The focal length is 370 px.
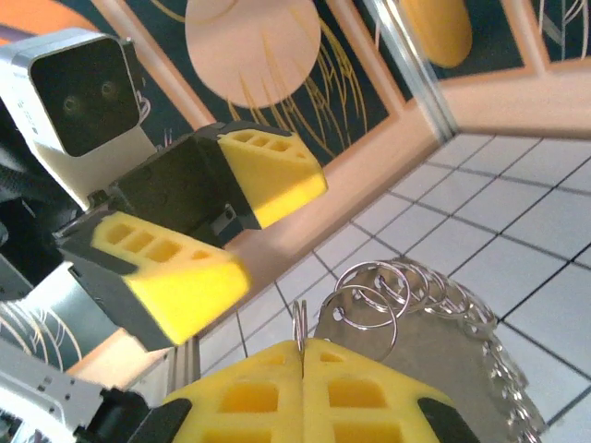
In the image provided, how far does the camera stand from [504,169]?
585 mm

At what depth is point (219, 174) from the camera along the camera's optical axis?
0.211m

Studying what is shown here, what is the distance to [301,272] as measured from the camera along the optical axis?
2.366 ft

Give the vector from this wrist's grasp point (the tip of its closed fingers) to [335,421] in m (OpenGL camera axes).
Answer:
(0.004, 0.003, 0.035)

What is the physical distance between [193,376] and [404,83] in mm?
723

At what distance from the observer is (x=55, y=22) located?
591mm

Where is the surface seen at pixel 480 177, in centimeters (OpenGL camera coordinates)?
(31.0, 8.0, -60.7)

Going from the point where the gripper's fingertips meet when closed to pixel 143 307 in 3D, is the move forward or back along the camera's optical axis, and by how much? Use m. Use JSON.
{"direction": "forward", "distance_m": 0.030}

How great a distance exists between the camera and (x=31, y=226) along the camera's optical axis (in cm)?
24.1

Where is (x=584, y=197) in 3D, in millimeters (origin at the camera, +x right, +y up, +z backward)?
(358, 35, -447)

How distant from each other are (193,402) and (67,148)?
0.137m

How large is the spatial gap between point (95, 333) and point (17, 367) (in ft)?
1.189

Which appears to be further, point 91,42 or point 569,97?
point 569,97

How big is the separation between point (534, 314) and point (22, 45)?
45.0cm

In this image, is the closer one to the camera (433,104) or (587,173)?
(587,173)

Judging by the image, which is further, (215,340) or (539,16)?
(215,340)

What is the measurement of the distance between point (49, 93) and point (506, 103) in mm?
701

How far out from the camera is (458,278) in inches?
18.49

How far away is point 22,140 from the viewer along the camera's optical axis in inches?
7.77

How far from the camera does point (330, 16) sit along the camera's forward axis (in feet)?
2.309

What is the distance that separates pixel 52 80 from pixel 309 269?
0.604 meters

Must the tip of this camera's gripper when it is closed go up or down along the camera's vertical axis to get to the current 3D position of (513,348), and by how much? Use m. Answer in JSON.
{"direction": "down", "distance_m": 0.087}

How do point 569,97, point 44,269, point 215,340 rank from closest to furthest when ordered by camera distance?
point 44,269
point 569,97
point 215,340

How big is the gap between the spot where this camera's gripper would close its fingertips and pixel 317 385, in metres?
0.026

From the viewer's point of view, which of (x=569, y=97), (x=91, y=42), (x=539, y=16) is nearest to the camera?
(x=91, y=42)

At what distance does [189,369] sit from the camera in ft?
2.239

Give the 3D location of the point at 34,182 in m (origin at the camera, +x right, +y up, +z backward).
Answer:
(-0.152, 0.025, -0.210)
